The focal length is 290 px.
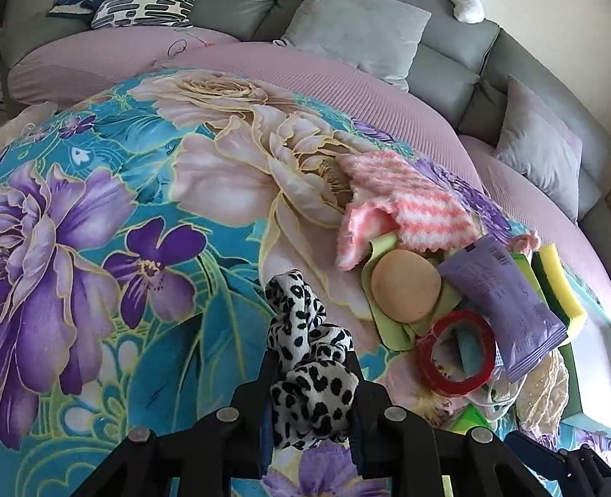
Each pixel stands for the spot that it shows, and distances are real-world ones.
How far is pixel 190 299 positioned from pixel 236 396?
76 millimetres

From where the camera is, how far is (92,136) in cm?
20.3

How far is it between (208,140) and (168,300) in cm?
16.0

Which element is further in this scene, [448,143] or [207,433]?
[448,143]

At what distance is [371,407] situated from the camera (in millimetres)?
80

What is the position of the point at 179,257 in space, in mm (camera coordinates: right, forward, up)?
(-74, 160, -4)

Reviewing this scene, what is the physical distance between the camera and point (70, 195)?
161 mm

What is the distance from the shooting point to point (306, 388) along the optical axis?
0.291 ft

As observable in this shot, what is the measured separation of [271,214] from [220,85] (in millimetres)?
257

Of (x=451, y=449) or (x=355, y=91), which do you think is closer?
(x=451, y=449)

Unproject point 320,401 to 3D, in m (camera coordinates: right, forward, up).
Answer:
(0.005, 0.086, -0.050)

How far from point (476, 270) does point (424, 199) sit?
0.237ft

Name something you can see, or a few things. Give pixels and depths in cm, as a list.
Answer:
- scrunchie (308, 363): 9.8 cm

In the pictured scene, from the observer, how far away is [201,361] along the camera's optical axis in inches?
5.02

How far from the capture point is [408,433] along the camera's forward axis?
2.53 inches

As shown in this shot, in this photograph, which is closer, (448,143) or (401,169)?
(401,169)

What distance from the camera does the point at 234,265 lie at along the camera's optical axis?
171 millimetres

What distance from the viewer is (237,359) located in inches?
5.29
